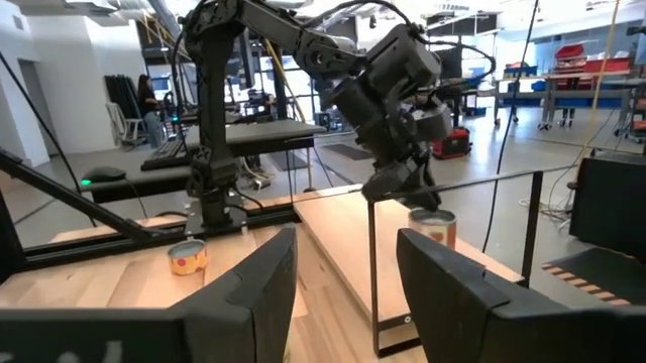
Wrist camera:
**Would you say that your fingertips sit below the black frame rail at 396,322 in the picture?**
No.

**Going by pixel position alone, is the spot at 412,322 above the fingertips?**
No.

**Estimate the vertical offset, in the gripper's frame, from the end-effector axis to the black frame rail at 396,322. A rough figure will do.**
Shift 201 millimeters down.

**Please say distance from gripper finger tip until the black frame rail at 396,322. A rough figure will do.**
274 millimeters away.

